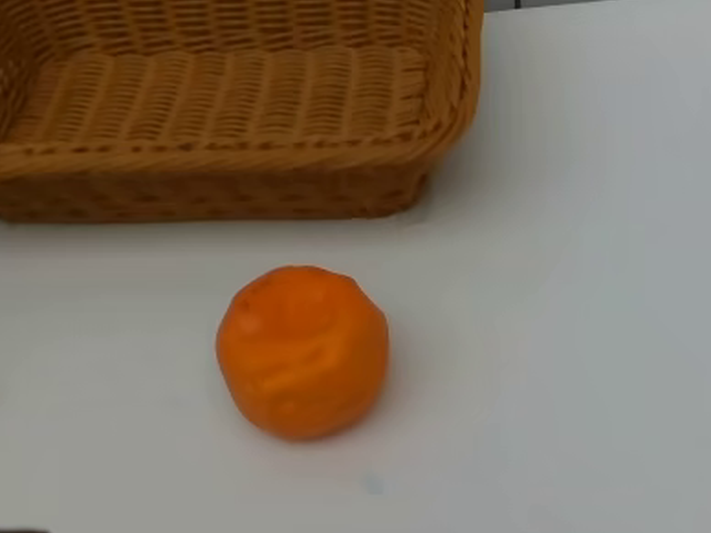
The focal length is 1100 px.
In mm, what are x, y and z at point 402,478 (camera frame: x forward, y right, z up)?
(444, 19, -86)

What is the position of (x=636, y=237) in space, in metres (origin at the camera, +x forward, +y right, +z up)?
(0.523, 0.134, 0.014)

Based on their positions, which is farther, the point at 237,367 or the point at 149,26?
the point at 149,26

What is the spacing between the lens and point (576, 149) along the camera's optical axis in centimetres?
57.4

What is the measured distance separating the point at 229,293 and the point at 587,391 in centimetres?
17.7

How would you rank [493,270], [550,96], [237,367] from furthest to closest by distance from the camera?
[550,96]
[493,270]
[237,367]

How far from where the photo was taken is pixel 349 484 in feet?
1.461

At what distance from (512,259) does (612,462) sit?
0.123 m

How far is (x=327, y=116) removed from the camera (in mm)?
620

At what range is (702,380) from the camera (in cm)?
45.9

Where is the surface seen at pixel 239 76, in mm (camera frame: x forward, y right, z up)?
(657, -68, 112)

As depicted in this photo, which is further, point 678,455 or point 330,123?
point 330,123

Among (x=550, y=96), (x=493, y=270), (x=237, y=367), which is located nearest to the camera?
(x=237, y=367)

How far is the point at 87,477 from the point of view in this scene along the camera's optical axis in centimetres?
46.6

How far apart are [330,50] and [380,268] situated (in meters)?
0.189

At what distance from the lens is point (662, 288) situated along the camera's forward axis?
0.499m

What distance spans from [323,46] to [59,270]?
215mm

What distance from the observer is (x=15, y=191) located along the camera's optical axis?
55.0 cm

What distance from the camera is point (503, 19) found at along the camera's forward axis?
668 millimetres

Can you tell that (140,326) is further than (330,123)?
No

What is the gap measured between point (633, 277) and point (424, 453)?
13.5 cm

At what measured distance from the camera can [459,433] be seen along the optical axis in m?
0.456

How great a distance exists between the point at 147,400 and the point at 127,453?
28mm
